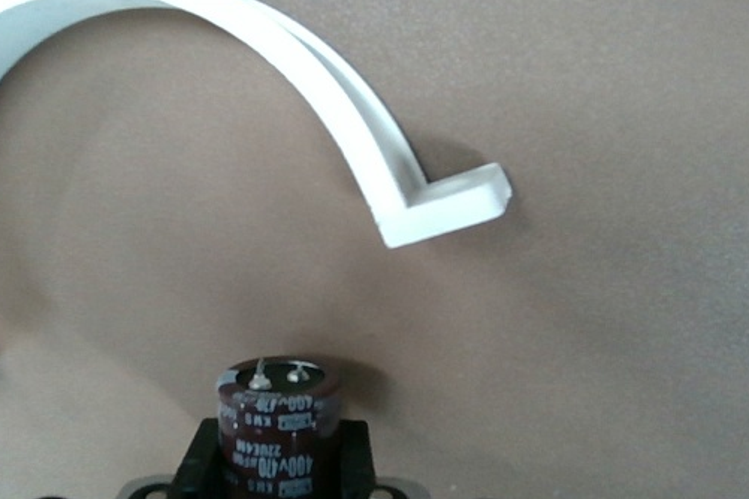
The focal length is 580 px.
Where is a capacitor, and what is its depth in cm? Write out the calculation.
Pixel: (278, 404)
Edges: (226, 471), (339, 466)
Span in the image = sqrt((339 - 226)**2 + (471 - 466)**2) = 113 px
Actual span ~ 2.7 cm
Depth = focal length * actual span / span in the image = 580 * 2.7 / 113 = 13.9 cm
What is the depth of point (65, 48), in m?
0.16
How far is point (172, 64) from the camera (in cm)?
15.3
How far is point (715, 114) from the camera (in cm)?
12.4
